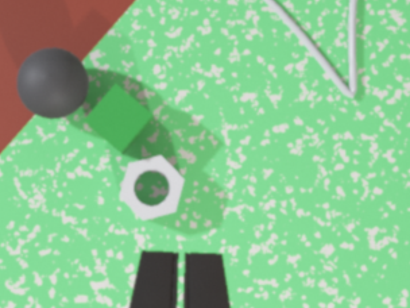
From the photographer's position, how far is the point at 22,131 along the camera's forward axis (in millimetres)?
382

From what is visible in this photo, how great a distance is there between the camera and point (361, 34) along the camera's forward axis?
1.318ft

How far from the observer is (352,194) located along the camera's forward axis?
15.57 inches

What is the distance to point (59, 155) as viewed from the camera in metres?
0.38

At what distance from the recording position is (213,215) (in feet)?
1.27
